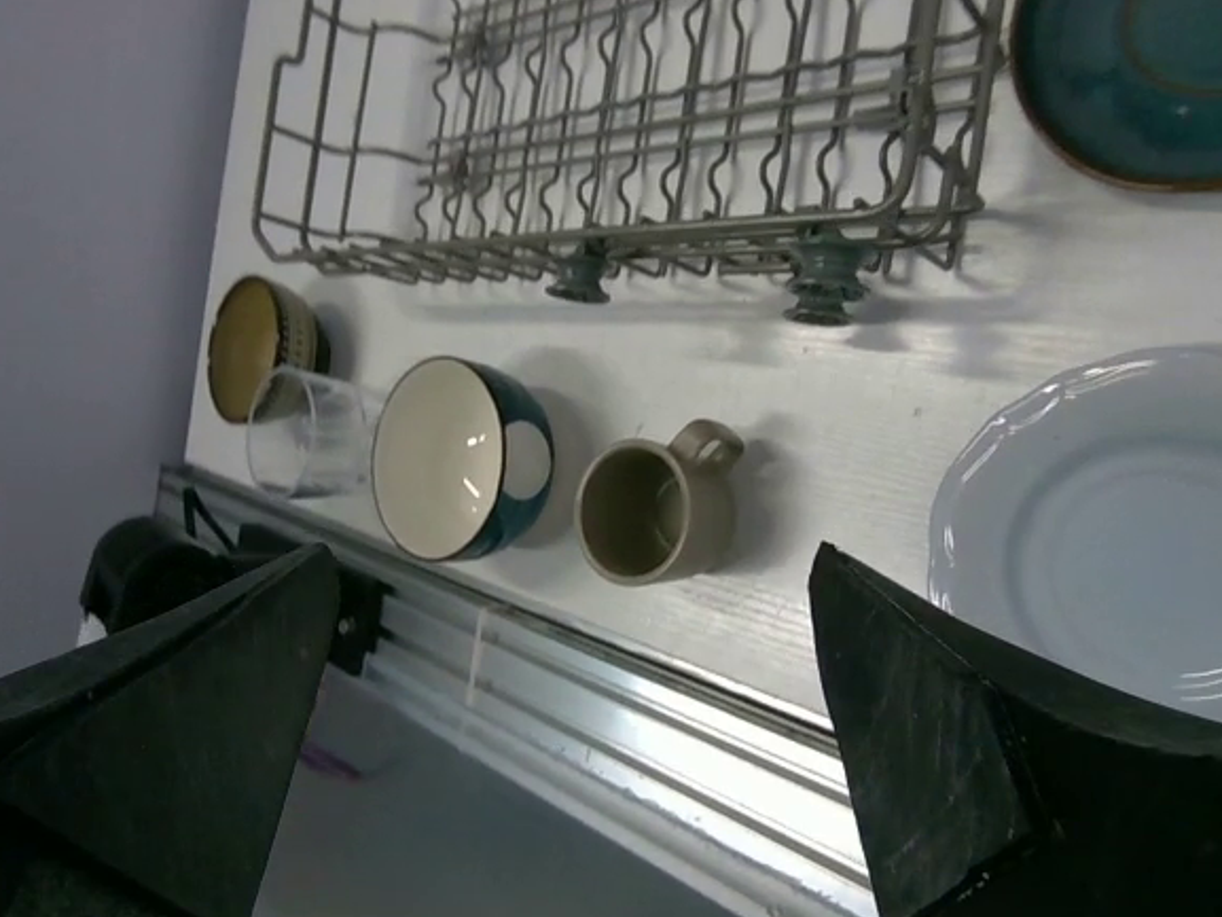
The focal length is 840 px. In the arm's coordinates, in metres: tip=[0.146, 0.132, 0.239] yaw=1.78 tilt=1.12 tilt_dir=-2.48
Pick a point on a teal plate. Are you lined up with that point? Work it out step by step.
Teal plate: at (1136, 51)
Spot straight below the gripper: (993, 540)
Gap right in the image: about 0.054 m
Gap up in the image: about 0.177 m
Image right, in the arm's axes = (cos(yaw), sin(yaw)) = (cos(1.78), sin(1.78)) = (-0.208, 0.978)
Image up, in the arm's axes = (-sin(yaw), cos(yaw)) = (-0.978, -0.208)
Move = gap right * image right + gap up * image up = 0.054 * (-0.208, 0.978) + 0.177 * (-0.978, -0.208) = (-0.184, 0.016) m
Goal = tip + move = (0.146, 0.132) + (-0.184, 0.016) = (-0.038, 0.148) m
Distance to move = sqrt((-0.184)^2 + 0.016^2) = 0.185 m
Lined up (within 0.02 m)? 0.185 >= 0.02, so no
